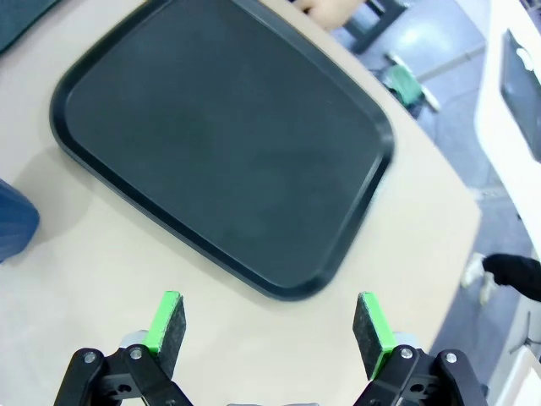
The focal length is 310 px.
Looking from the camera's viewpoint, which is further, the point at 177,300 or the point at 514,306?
the point at 514,306

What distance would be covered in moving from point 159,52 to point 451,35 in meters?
2.651

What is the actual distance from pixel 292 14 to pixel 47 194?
35.3 cm

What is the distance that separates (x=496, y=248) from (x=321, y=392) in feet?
7.511

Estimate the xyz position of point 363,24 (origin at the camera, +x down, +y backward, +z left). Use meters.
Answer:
(-1.060, -1.453, -0.526)

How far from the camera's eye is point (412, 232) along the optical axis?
1.264 ft

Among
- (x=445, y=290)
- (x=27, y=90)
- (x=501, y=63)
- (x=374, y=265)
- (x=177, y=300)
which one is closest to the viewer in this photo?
(x=177, y=300)

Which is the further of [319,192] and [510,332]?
[510,332]

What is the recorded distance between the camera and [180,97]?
279 mm

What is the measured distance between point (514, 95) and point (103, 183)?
85.9 cm

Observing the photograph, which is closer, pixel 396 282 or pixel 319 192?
pixel 319 192

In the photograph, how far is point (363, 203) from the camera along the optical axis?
1.137 ft

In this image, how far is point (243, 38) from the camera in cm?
30.7

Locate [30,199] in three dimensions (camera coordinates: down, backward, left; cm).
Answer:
(-1.1, -22.3, 22.5)

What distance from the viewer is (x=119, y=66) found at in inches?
10.14

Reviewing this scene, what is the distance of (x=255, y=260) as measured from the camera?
0.298 metres

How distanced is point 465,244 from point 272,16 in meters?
0.448

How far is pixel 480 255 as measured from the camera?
1.675 m

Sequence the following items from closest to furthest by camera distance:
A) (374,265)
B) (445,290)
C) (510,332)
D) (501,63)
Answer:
(374,265) → (445,290) → (501,63) → (510,332)

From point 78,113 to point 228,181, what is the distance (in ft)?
0.542

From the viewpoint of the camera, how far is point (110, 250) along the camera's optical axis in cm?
25.0

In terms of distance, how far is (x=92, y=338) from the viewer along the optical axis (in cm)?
23.6

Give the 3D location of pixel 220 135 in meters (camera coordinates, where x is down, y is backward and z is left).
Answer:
(-0.074, -0.292, 0.050)
